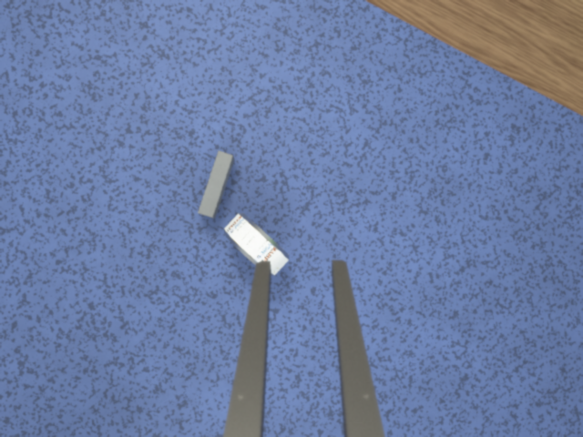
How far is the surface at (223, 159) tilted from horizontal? about 0 deg
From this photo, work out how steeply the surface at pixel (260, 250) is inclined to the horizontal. about 8 deg
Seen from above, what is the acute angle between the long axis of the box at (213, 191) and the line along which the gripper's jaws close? about 71 deg
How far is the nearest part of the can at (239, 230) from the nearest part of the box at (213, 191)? about 2.0 cm
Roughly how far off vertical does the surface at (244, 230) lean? about 57 deg
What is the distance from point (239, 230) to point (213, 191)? about 7.0 cm
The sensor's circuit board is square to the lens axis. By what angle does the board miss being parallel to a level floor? about 5 deg
